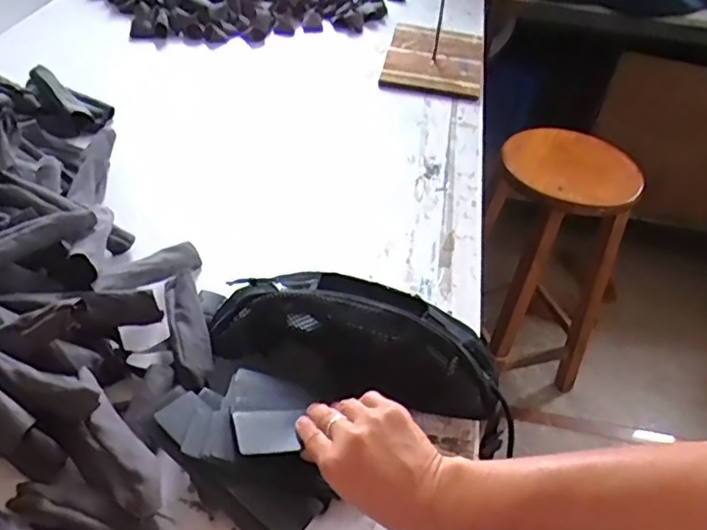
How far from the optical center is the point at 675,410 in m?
1.562

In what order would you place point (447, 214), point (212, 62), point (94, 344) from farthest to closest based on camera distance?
point (212, 62) → point (447, 214) → point (94, 344)

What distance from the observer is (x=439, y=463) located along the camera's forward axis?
0.435 metres

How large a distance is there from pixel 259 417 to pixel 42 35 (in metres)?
1.082

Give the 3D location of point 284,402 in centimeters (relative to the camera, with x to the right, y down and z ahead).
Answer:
(-6.0, 12.0, 53.8)

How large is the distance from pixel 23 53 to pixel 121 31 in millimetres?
223

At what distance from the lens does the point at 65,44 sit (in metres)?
1.249

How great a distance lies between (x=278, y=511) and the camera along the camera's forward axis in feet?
1.561

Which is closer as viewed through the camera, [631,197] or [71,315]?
[71,315]

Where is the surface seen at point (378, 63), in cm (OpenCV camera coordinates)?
(4.6, -37.0, 113.2)

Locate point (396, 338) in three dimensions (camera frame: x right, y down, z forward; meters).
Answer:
(0.039, 0.068, 0.564)

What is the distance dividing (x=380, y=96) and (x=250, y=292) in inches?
23.03

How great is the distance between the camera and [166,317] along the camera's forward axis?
0.600 m

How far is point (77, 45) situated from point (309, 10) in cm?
47.2

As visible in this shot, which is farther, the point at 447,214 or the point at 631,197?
the point at 631,197

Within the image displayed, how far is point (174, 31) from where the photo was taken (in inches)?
46.02

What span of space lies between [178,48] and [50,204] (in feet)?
2.074

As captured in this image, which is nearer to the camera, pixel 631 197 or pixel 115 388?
pixel 115 388

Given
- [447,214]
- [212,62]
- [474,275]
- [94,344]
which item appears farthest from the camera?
[212,62]

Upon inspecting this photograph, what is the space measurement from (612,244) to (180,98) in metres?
0.956

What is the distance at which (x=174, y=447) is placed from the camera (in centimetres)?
49.6

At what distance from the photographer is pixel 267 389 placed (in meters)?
0.546

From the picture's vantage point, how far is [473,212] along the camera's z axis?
83.7 cm
